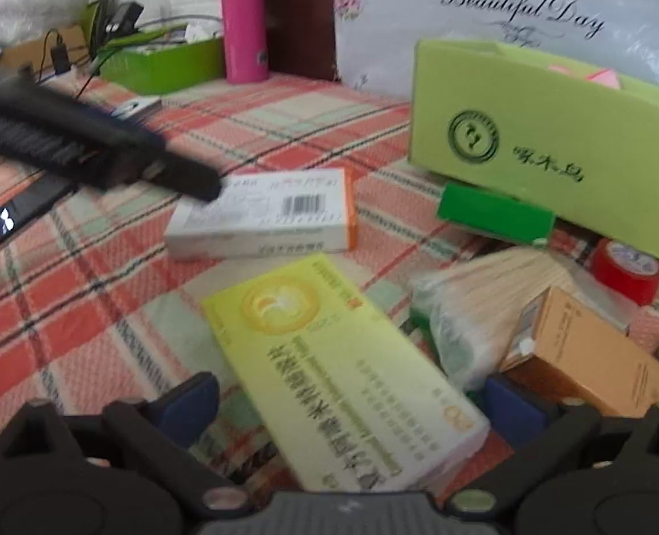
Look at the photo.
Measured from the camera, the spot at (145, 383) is 17.6 centimetres away.
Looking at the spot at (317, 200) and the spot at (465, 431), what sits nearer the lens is the spot at (465, 431).
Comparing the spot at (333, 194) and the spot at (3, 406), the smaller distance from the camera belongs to the spot at (3, 406).
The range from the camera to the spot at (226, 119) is 43.0 centimetres.
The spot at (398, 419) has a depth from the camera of 13.7 centimetres.
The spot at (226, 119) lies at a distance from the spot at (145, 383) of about 33.1 centimetres.
